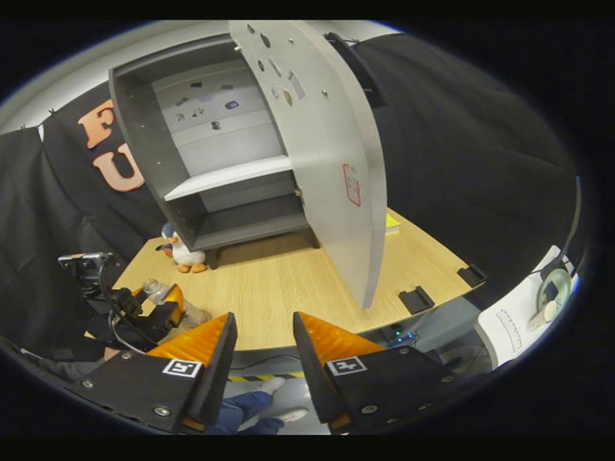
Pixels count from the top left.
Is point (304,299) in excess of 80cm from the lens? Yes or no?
no
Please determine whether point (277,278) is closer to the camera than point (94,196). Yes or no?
yes
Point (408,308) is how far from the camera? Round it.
44cm
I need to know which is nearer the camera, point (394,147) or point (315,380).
point (315,380)
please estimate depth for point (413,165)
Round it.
103cm
